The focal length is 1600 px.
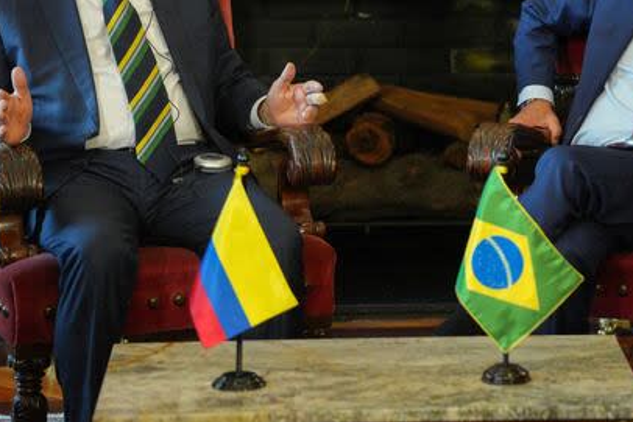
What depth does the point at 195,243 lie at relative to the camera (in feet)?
10.1

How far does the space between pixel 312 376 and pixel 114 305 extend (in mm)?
603

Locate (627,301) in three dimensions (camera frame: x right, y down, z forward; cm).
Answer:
(59, 17, 301)

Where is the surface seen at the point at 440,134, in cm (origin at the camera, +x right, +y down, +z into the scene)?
(40, -25, 512)

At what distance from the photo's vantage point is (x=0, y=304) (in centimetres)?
290

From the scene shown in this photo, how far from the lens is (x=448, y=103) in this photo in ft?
16.5

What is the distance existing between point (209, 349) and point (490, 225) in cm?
49

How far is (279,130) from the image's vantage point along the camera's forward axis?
126 inches

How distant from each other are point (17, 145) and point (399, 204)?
2.31 metres

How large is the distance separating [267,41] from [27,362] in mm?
2354

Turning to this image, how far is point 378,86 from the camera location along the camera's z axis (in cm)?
498

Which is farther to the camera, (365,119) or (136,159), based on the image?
(365,119)

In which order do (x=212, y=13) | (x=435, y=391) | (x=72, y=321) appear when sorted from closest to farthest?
(x=435, y=391) → (x=72, y=321) → (x=212, y=13)

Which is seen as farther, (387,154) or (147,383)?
(387,154)

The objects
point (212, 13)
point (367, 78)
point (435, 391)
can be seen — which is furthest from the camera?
point (367, 78)

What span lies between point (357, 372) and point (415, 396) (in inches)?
5.9

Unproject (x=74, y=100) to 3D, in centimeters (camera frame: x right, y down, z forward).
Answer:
(-48, -22, 316)

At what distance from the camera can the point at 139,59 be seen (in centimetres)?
322

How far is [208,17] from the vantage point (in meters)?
3.35

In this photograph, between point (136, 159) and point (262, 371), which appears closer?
point (262, 371)

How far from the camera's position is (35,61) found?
317 centimetres

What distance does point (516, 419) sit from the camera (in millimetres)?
2185

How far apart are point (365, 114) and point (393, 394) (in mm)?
2882
